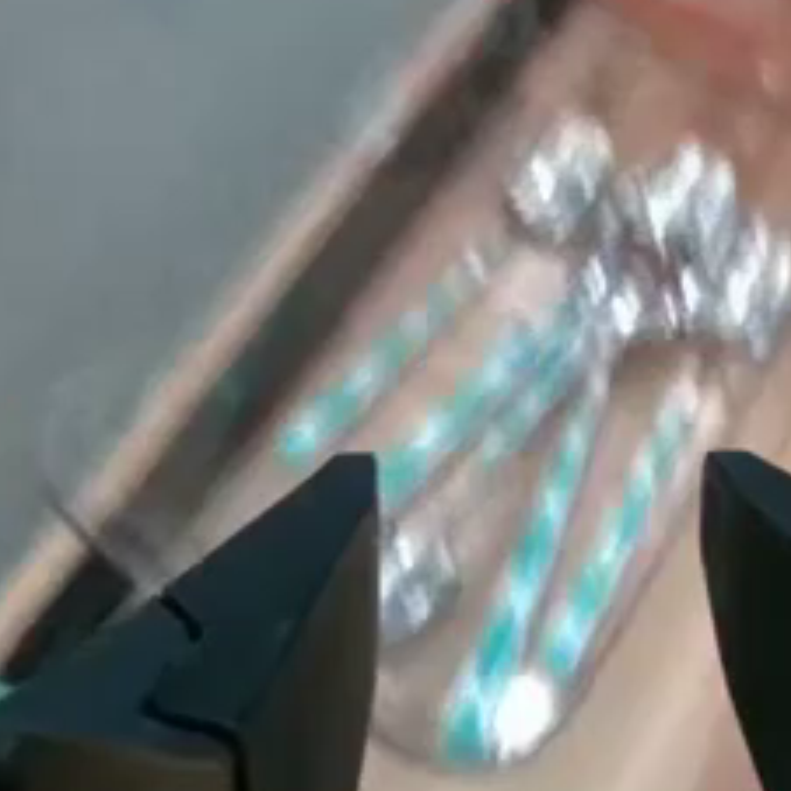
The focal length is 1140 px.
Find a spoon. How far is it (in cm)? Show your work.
Position in the image: (554, 187)
Edges: (305, 467), (604, 134)
Size in the image = sqrt((604 - 305)^2 + (467 - 134)^2) = 448 px
True size ≈ 17.9 cm
Distance = focal length * true size / size in the image = 1140 * 17.9 / 448 = 45.5 cm
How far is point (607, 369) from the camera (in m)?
0.413
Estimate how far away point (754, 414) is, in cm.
40.9
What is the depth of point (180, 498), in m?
0.416
